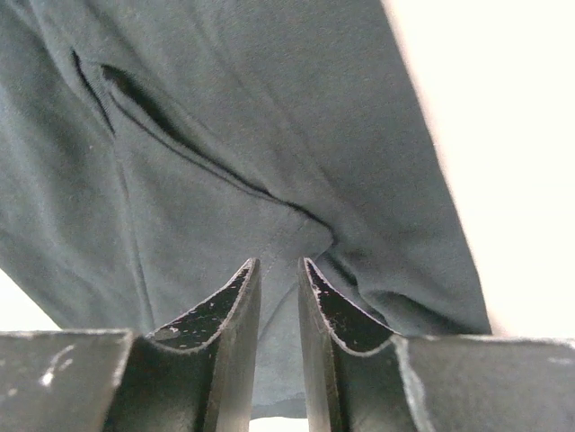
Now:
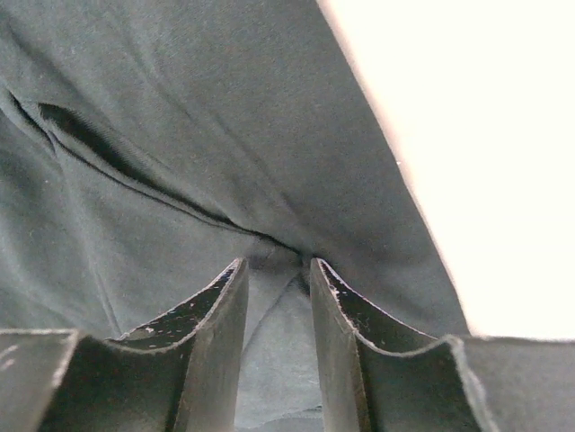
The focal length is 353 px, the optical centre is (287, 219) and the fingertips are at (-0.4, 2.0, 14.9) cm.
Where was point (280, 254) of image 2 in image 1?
[312, 228]
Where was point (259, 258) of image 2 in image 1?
[290, 231]
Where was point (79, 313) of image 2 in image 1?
[107, 281]
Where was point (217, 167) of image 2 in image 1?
[262, 137]
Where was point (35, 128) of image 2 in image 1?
[89, 91]
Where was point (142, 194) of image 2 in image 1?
[187, 160]
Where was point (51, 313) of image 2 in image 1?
[79, 280]
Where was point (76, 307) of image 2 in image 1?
[105, 275]
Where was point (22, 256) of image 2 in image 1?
[59, 221]
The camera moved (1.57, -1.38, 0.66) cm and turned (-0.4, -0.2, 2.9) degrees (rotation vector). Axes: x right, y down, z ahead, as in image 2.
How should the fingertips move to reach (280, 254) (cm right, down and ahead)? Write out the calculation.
Same point in image 1: (312, 228)
Lens distortion: small
Without the rotation = (312, 228) rotated by (0.4, 0.2, -2.9) degrees = (314, 224)
Parallax in x = 314 − 280 = 34 px
Pixels from centre = 314 − 287 = 27 px
Depth = (focal length × move right − pixels from centre × move ahead) / parallax = (353 × 1.57 − 27 × 0.66) / 34 = (554.21 − 17.82) / 34 = 536.39 / 34 = 15.8 cm
Right of the camera = (x − centre x) × depth / focal length = (280 − 287) × 15.8 / 353 = -0.3 cm
Down from the camera = (y − centre y) × depth / focal length = (254 − 219) × 15.8 / 353 = 1.6 cm
Offset = (right, down, depth) − fingertips = (-0.3, 1.6, 15.8) − (-0.4, 2.0, 14.9) = (0.1, -0.4, 0.9) cm
Would the fingertips close on that exact spot? maybe
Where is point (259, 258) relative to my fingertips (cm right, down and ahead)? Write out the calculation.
Same point in image 1: (290, 231)
Lens distortion: small
Without the rotation = (290, 231) rotated by (0.4, 0.2, -2.9) degrees = (292, 228)
Parallax in x = 292 − 259 = 33 px
Pixels from centre = 292 − 287 = 5 px
Depth = (focal length × move right − pixels from centre × move ahead) / parallax = (353 × 1.57 − 5 × 0.66) / 33 = (554.21 − 3.3) / 33 = 550.91 / 33 = 16.7 cm
Right of the camera = (x − centre x) × depth / focal length = (259 − 287) × 16.7 / 353 = -1.3 cm
Down from the camera = (y − centre y) × depth / focal length = (258 − 219) × 16.7 / 353 = 1.8 cm
Offset = (right, down, depth) − fingertips = (-1.3, 1.8, 16.7) − (-0.4, 2.0, 14.9) = (-0.9, -0.2, 1.8) cm
Would the fingertips close on that exact spot? maybe
